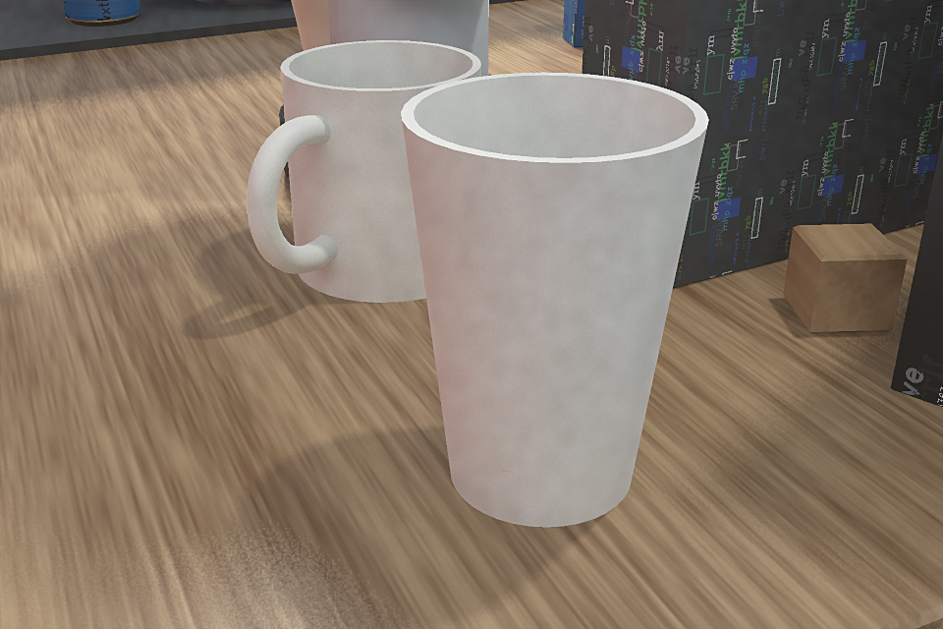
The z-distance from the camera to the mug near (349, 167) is 38.4 centimetres.
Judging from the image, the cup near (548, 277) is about 11.9 centimetres long.
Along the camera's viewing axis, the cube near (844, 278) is 37.5 centimetres out.
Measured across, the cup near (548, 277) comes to 6.1 centimetres.
